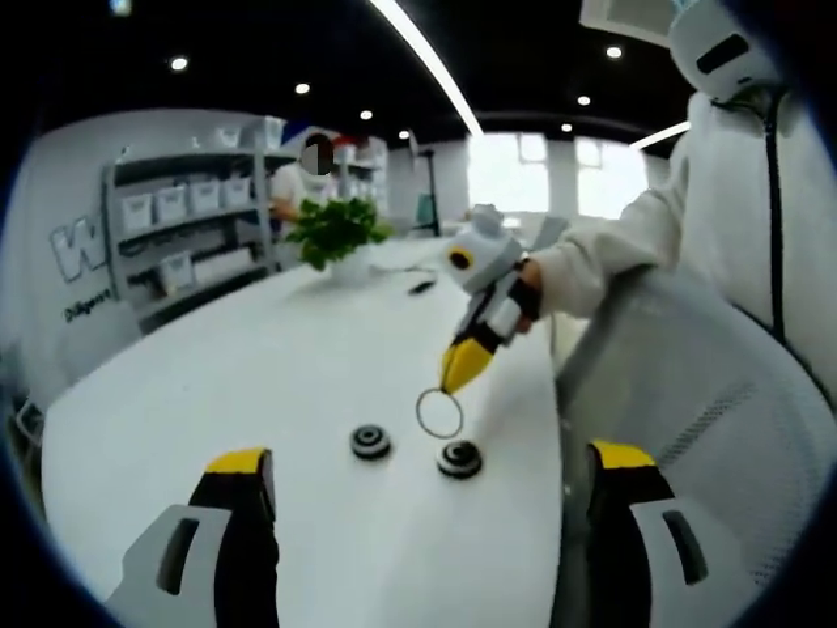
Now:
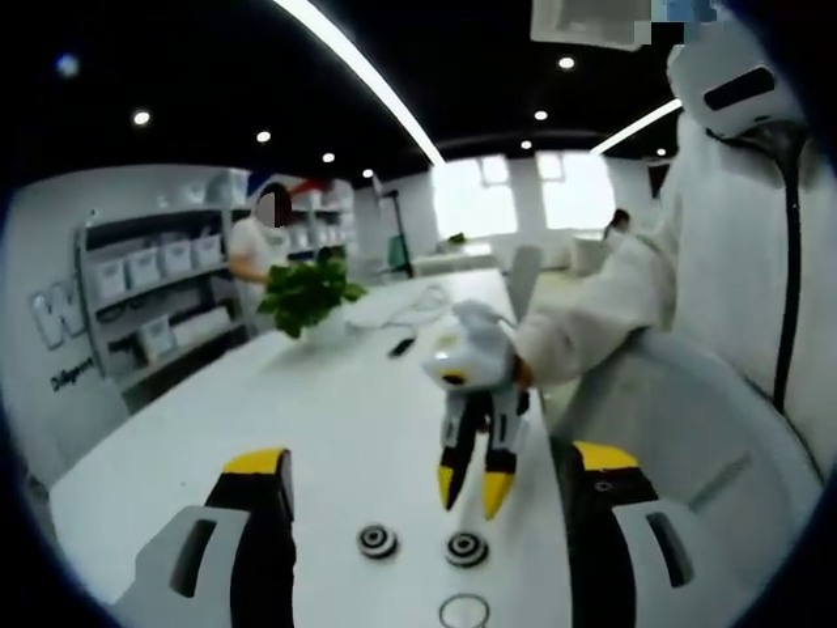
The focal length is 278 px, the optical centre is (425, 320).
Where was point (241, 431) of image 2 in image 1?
[253, 345]
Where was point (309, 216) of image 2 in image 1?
[342, 169]
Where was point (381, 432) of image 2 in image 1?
[391, 351]
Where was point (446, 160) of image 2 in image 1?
[484, 131]
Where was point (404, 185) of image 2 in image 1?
[440, 149]
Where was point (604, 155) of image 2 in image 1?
[644, 151]
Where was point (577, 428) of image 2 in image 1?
[583, 363]
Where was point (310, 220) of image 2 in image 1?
[343, 173]
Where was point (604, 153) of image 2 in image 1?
[644, 149]
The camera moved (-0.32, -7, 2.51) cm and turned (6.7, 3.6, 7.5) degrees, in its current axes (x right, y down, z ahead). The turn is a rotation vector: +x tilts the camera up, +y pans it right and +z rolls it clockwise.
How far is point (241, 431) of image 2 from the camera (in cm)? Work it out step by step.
In image 1: (253, 345)
Lens distortion: too large to triangulate
Depth: about 45.6 cm
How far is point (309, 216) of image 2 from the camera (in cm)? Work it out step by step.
In image 1: (342, 169)
Lens distortion: too large to triangulate
Depth: about 331.5 cm
